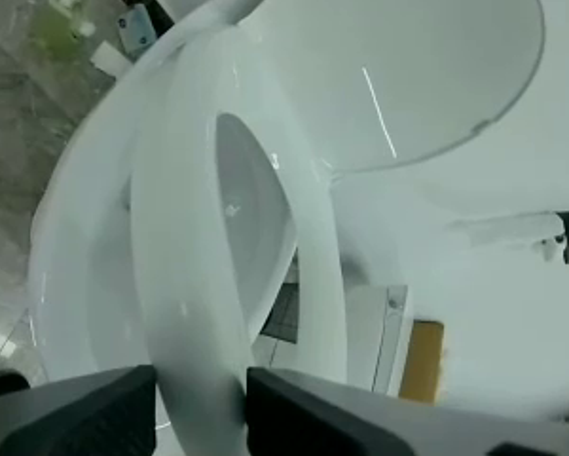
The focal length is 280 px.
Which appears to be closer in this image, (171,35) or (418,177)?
(171,35)

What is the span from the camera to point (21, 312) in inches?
14.56

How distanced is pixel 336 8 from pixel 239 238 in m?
0.360

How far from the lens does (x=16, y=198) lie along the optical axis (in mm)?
374

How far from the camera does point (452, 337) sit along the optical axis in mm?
1736

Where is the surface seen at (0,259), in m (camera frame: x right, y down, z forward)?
(-0.499, 0.056, 0.344)

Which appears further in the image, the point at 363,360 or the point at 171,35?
the point at 363,360

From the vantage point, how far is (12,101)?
1.185ft

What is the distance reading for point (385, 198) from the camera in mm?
1026

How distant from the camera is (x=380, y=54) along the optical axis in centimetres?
38.4

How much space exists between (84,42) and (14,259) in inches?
20.80

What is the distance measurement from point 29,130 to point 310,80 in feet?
1.744

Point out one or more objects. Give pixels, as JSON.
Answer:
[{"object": "seat ring", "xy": [181, 247]}, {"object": "bowl", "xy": [69, 276]}]

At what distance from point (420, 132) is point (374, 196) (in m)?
0.574

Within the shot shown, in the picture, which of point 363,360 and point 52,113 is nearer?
point 52,113

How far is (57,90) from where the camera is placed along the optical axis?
1.467 ft

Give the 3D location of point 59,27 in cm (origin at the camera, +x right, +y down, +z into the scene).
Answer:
(-42.6, -42.8, 39.1)

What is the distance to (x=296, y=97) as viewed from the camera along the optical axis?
43.0 centimetres
